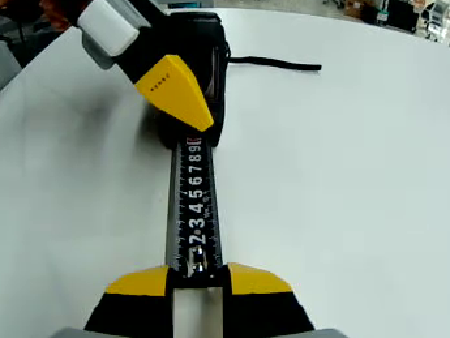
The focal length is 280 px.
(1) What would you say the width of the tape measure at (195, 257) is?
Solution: 2.5 cm
